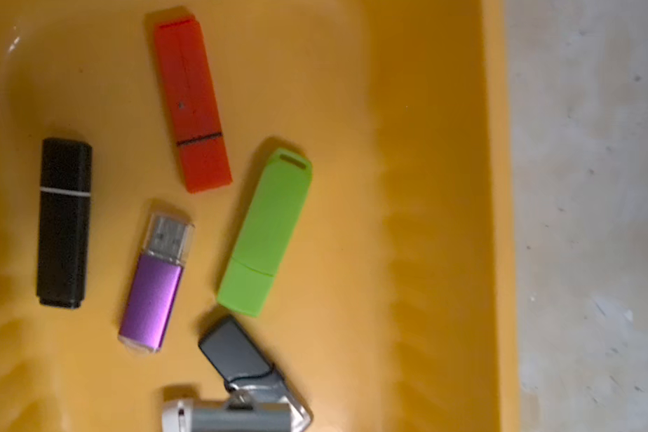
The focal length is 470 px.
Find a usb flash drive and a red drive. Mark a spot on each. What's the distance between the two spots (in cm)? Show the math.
Usb flash drive: at (158, 272), depth ~ 17.8 cm
Red drive: at (181, 56), depth ~ 16.8 cm
Difference in the image plane ~ 7.3 cm
Depth difference = 17.8 - 16.8 = 1.0 cm
Straight-line distance = sqrt(difference in the image plane**2 + depth difference**2) = sqrt(7.3**2 + 1.0**2) = 7.4 cm
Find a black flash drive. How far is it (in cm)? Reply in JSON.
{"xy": [65, 161], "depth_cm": 16.9}
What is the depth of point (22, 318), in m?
0.180
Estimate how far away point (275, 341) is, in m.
0.192
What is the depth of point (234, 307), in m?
0.182
